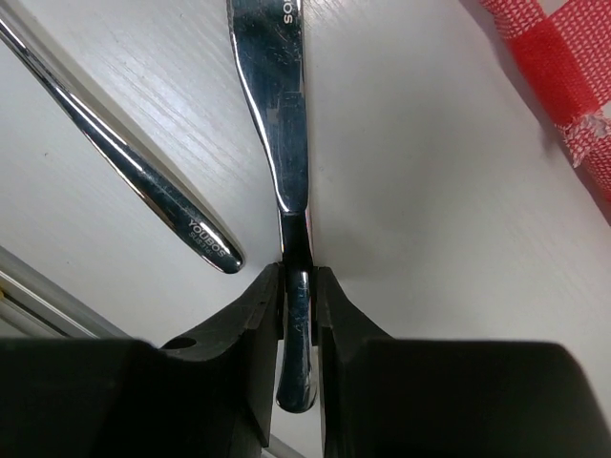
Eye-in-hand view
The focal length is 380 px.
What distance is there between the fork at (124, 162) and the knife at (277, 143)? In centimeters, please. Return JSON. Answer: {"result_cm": 6}
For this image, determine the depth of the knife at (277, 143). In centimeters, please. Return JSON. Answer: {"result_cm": 12}
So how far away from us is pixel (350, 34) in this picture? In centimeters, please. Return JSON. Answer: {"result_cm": 11}
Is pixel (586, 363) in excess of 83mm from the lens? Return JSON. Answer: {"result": true}
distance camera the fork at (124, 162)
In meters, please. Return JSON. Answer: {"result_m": 0.13}
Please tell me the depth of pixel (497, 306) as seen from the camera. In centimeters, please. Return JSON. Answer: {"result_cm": 15}
